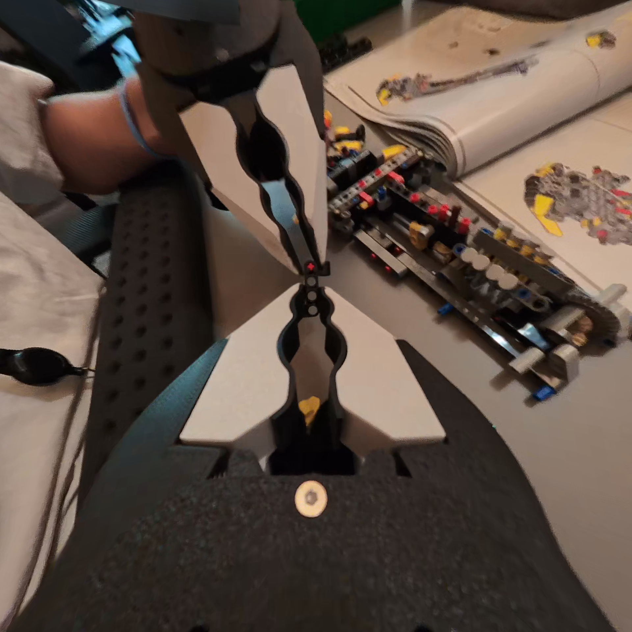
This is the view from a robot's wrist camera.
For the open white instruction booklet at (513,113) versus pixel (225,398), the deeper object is the open white instruction booklet at (513,113).
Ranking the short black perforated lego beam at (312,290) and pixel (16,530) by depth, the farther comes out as pixel (16,530).
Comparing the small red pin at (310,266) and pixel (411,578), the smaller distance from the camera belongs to pixel (411,578).
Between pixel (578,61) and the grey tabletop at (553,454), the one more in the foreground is the grey tabletop at (553,454).
